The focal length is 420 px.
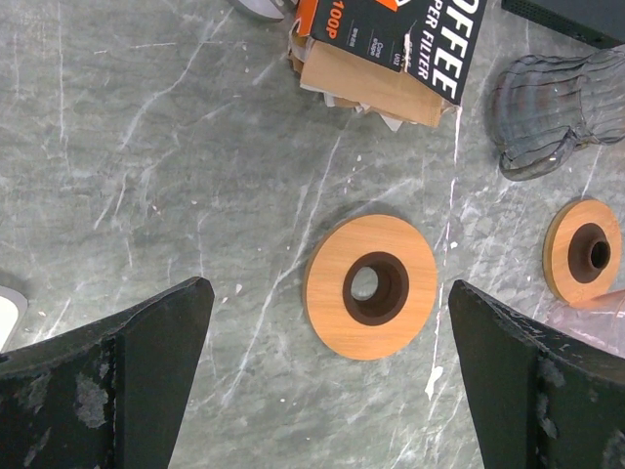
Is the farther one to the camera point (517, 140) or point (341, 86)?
point (517, 140)

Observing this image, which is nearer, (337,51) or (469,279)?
(337,51)

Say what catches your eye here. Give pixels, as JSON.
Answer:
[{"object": "flat wooden ring", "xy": [371, 286]}]

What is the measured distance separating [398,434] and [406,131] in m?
0.282

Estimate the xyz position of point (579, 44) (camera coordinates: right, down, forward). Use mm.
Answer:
(291, -207, 435)

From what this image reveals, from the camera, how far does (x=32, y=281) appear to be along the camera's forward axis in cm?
28.1

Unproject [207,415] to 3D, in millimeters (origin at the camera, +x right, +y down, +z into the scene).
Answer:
(-80, 139, 328)

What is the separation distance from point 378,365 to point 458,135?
22.6cm

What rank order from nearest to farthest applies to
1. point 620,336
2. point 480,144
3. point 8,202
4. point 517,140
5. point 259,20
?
1. point 8,202
2. point 259,20
3. point 517,140
4. point 480,144
5. point 620,336

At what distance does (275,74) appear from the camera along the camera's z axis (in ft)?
1.064

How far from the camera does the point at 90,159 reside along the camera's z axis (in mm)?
287

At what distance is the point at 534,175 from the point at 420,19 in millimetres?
157

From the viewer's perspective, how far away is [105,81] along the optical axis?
0.939ft

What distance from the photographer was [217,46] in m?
0.308

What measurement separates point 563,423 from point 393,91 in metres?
0.277

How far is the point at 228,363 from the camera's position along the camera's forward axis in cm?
33.0

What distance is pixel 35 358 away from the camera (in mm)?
81

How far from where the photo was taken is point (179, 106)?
30.3 centimetres
